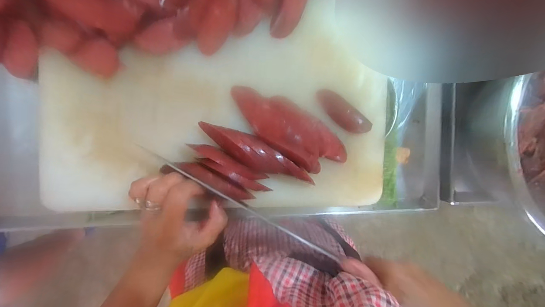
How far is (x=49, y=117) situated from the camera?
28.9 centimetres

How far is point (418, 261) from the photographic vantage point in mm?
1449

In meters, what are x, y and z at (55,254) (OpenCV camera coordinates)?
(-0.895, 0.416, 1.014)

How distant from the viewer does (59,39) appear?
0.910 feet

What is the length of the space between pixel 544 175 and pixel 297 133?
314 millimetres

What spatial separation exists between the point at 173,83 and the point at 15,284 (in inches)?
49.83

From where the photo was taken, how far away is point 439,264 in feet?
4.781

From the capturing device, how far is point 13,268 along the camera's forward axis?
0.946 m

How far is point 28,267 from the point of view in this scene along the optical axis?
0.975 metres

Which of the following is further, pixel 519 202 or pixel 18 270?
pixel 18 270

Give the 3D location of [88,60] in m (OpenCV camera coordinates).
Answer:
(-0.215, -0.109, 0.288)

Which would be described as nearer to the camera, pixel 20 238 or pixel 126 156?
pixel 126 156

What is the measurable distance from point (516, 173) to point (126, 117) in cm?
46.3

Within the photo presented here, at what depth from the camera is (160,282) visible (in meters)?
0.283

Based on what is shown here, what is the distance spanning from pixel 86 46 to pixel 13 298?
126.9cm

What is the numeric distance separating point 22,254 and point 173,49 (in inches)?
46.43

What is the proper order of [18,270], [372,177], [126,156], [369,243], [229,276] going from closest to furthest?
[229,276] → [126,156] → [372,177] → [18,270] → [369,243]

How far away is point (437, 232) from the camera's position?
1414mm

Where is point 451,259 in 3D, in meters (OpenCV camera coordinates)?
(1.073, 0.632, 1.472)

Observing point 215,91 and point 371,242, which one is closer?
point 215,91

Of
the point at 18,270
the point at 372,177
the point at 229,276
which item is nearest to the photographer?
the point at 229,276

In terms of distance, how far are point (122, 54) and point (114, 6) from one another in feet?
0.168

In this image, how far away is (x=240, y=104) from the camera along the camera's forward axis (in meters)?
0.320
